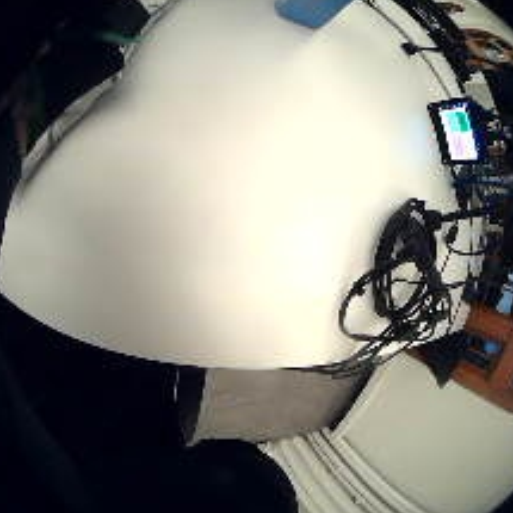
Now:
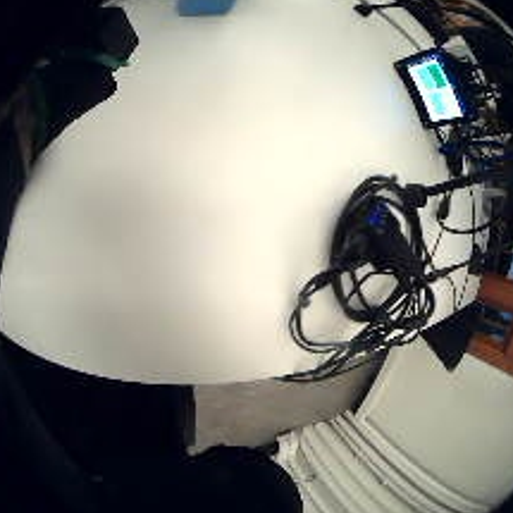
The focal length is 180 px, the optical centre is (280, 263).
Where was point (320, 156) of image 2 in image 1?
[376, 174]
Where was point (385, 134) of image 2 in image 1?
[416, 166]
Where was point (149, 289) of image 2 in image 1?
[225, 258]
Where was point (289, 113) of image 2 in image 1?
[360, 134]
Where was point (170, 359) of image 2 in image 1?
[224, 338]
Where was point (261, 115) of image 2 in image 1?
[342, 130]
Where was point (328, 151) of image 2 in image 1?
[381, 171]
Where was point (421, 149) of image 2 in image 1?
[437, 181]
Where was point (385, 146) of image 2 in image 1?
[416, 176]
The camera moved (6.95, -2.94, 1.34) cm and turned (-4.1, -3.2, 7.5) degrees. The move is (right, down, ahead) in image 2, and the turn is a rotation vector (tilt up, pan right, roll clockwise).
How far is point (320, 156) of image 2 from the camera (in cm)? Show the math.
In image 1: (376, 174)
Lens distortion: too large to triangulate
Depth ≈ 15.7 cm
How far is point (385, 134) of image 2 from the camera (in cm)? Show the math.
In image 1: (416, 166)
Lens distortion: too large to triangulate
Depth ≈ 18.4 cm
